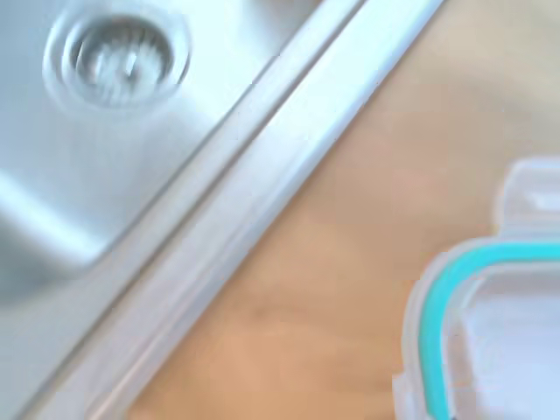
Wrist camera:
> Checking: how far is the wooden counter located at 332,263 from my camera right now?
Approximately 8.4 inches.
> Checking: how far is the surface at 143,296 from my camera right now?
Approximately 8.3 inches.
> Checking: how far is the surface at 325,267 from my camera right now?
Approximately 8.4 inches.
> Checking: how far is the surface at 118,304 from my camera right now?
Approximately 8.3 inches.
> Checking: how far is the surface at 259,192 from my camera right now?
Approximately 8.7 inches.
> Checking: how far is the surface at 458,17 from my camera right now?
Approximately 9.4 inches.
